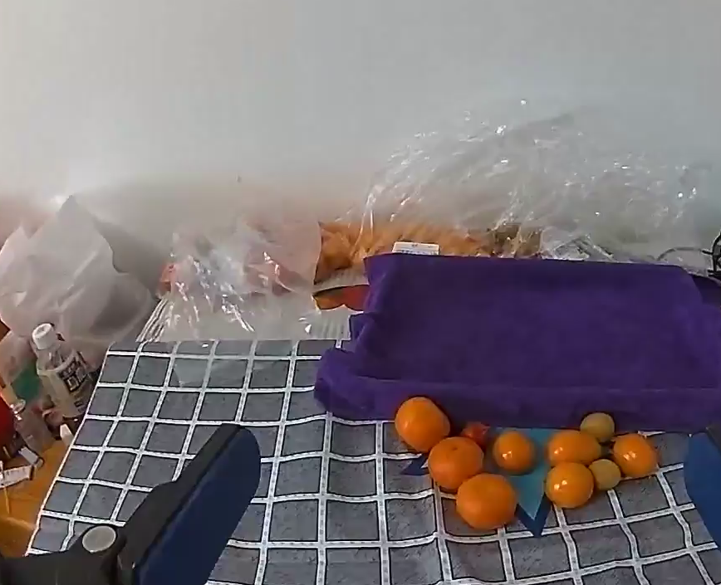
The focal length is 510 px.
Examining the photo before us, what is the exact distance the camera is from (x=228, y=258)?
0.554 meters

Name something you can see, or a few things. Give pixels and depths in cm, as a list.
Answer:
- purple tray [538, 345]: 46.2 cm

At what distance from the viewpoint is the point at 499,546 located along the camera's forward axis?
298 millimetres

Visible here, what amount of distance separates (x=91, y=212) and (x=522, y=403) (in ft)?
2.269

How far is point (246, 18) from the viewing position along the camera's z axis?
0.570 meters

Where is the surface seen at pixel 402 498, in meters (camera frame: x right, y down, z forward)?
(0.025, 0.147, 0.345)

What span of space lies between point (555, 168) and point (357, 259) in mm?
268

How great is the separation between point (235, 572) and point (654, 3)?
74.4 centimetres

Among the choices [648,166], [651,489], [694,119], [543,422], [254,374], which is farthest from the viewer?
[694,119]

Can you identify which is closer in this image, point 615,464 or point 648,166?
point 615,464

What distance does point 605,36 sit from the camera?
1.735 ft

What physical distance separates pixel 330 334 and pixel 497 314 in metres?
0.173

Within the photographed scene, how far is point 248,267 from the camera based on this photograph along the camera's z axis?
0.547m

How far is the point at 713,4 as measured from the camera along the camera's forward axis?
0.476m

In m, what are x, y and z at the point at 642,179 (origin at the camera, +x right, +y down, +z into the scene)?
(0.329, -0.136, 0.528)

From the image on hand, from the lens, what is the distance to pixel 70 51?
0.600 meters

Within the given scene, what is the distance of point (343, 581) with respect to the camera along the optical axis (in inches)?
11.54

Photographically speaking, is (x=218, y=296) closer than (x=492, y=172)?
Yes
